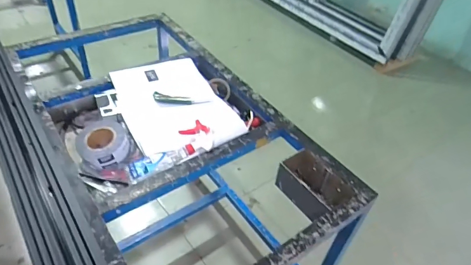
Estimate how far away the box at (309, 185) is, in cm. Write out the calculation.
Endpoints: (285, 158), (334, 207)
Physical size ≈ 19.6 cm
Size in the image = √((334 − 285)² + (207 − 158)²) = 69 px
Focal length ≈ 350 px
Depth = focal length × physical size / size in the image = 350 × 19.6 / 69 = 99.4 cm
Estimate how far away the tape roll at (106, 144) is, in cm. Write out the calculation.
Endpoints: (75, 144), (130, 144)
Physical size ≈ 16.4 cm
Size in the image = 130 − 75 = 55 px
Depth = focal length × physical size / size in the image = 350 × 16.4 / 55 = 104.4 cm
